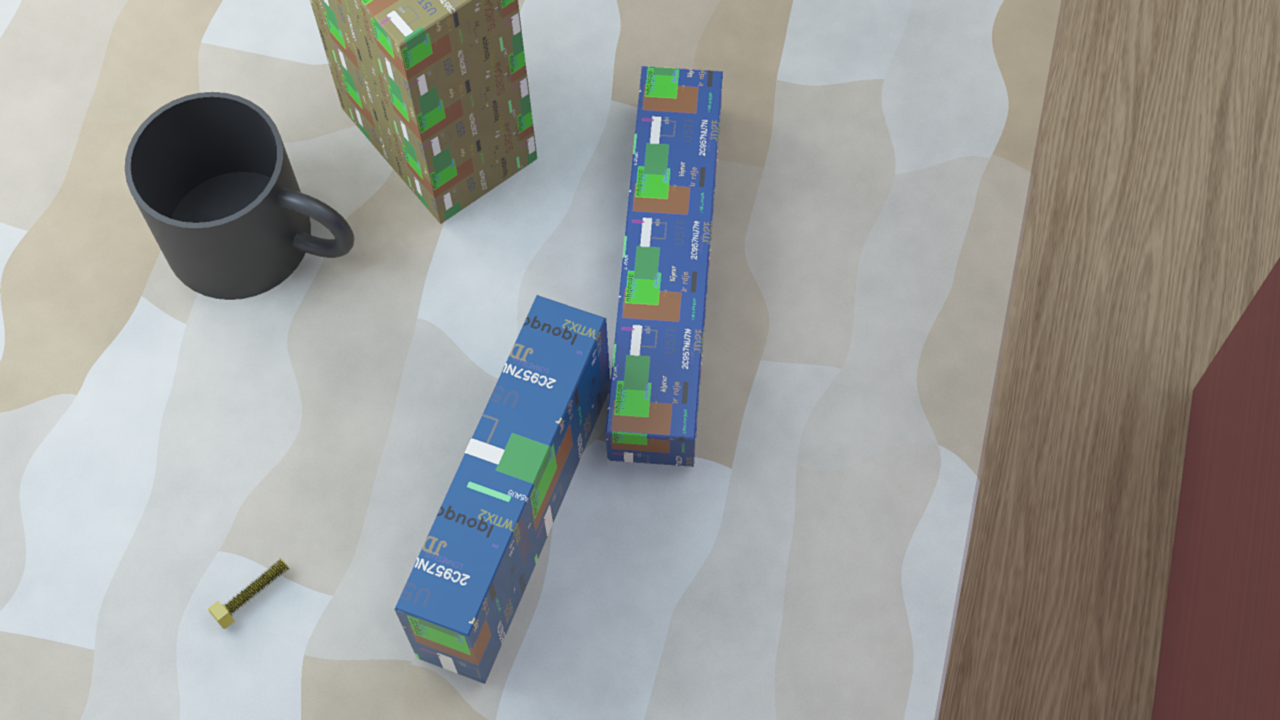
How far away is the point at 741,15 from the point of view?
105.0 cm

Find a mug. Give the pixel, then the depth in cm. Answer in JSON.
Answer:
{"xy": [216, 180], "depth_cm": 100.4}

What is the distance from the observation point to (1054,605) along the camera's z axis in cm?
153.3

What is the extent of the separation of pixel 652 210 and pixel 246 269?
0.705 feet

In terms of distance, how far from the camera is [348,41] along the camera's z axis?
0.917 meters

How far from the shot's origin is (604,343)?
89.4 centimetres

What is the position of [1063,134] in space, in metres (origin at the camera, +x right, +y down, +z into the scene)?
(0.403, -0.215, 1.727)

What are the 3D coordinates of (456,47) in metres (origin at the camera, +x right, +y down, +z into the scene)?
(-0.088, -0.150, 0.872)

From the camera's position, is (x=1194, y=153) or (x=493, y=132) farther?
(x=1194, y=153)

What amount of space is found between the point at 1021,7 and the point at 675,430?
13.69 inches

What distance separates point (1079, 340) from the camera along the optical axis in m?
1.637

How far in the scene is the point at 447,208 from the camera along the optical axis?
986mm

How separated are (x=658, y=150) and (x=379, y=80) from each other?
0.154 m

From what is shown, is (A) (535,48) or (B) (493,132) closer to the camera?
(B) (493,132)

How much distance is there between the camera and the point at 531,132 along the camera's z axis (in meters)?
0.983

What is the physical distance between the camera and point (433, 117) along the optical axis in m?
0.906

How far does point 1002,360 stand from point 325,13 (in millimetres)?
876

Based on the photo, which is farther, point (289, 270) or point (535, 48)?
point (535, 48)
